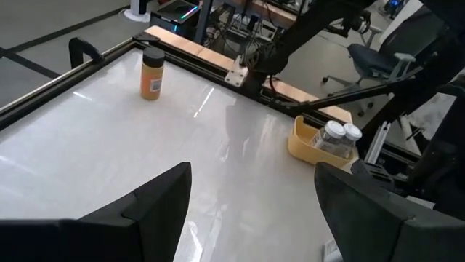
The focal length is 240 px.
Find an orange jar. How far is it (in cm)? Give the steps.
Location: (154, 54)
Opposite edges: (149, 99), (154, 47)
Apparent size = √((154 - 149)² + (99 - 47)²) = 52 px
Physical size ≈ 11.7 cm
Distance = focal length × physical size / apparent size = 240 × 11.7 / 52 = 54.0 cm
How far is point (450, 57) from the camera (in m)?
0.50
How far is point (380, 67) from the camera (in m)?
2.65
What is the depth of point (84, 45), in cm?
56.5
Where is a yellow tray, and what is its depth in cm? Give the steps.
Location: (304, 152)
Opposite edges: (291, 131), (342, 166)
Apparent size = √((342 - 291)² + (166 - 131)²) = 62 px
Physical size ≈ 14.9 cm
Distance = focal length × physical size / apparent size = 240 × 14.9 / 62 = 57.7 cm
